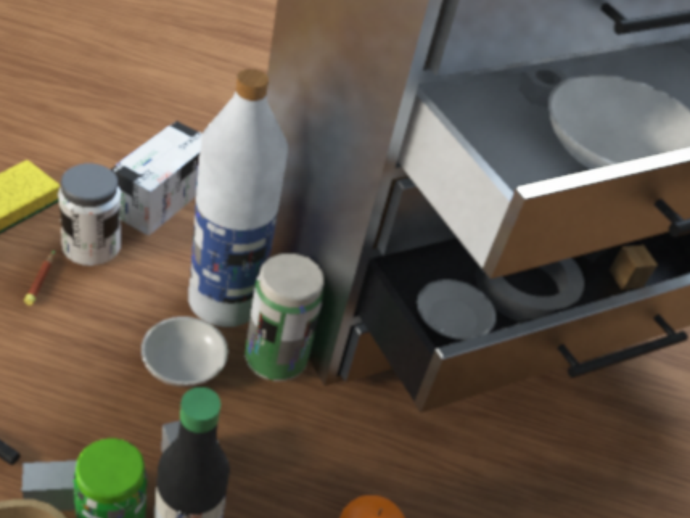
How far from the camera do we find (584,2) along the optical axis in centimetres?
73.1

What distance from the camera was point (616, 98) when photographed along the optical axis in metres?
0.876

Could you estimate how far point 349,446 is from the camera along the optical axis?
3.100ft

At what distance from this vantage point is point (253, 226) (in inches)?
36.34

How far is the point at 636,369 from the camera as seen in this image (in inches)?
43.24

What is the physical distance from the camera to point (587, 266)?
100.5cm

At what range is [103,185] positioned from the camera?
0.999m

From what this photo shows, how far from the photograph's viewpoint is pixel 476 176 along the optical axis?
696mm
